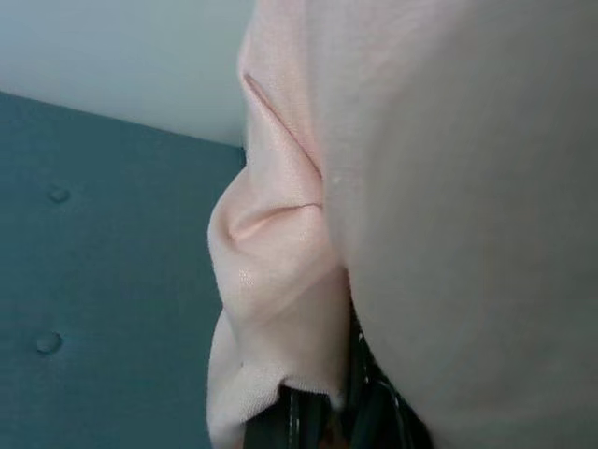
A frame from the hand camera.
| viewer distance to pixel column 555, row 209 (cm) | 8.3 |
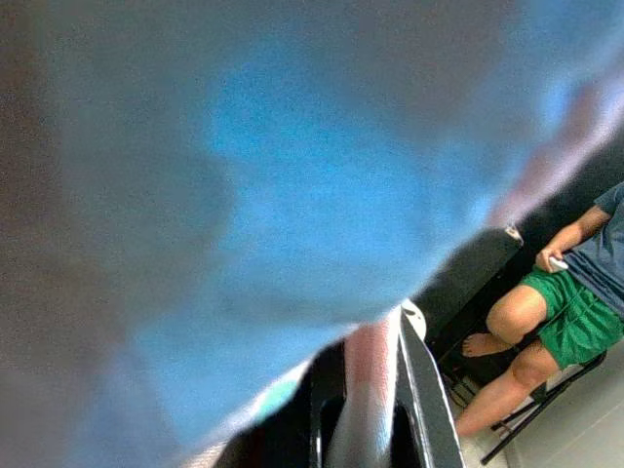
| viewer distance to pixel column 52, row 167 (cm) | 4.1 |
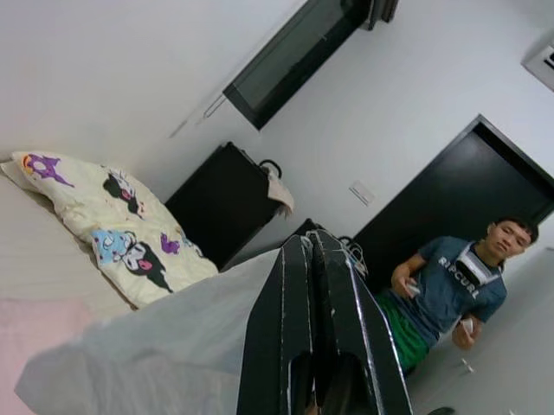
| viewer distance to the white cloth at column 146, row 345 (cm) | 12.6 |
